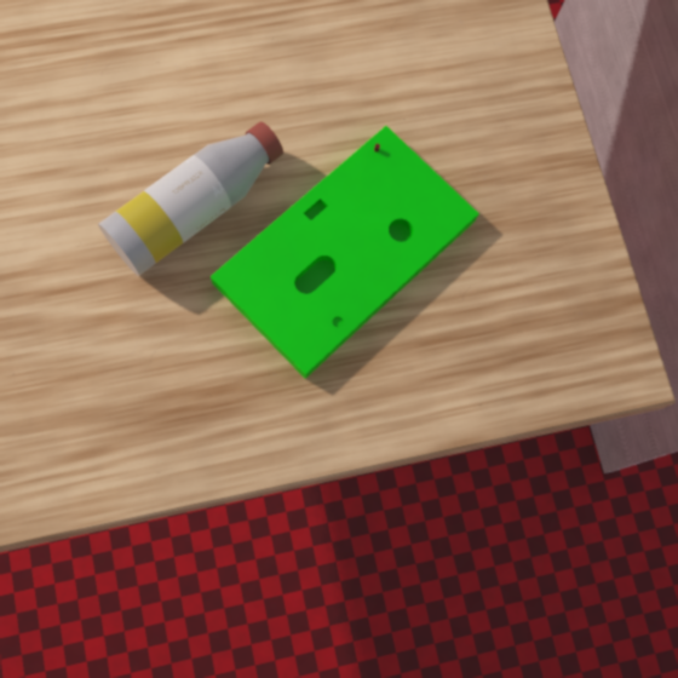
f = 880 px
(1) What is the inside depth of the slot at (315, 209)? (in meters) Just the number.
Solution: 0.007
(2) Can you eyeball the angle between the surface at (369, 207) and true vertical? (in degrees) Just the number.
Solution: 90
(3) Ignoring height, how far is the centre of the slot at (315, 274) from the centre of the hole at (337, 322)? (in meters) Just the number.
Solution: 0.040
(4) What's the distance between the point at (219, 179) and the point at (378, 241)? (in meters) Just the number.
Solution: 0.126
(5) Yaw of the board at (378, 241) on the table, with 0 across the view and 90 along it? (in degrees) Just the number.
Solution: 44
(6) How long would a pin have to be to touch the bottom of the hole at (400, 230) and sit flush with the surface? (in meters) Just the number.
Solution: 0.011
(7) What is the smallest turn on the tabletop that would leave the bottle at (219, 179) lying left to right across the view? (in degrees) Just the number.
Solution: 41
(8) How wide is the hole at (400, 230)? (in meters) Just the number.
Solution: 0.019
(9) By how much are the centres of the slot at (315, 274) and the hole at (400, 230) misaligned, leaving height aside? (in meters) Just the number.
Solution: 0.074
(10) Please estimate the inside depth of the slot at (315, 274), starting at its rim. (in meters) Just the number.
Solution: 0.011
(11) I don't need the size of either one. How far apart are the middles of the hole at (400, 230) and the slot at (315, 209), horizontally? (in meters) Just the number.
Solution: 0.066
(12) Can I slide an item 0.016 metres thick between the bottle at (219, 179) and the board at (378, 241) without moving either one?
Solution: yep
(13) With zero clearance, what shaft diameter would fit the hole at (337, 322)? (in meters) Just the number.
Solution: 0.008
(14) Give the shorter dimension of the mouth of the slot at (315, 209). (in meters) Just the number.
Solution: 0.009
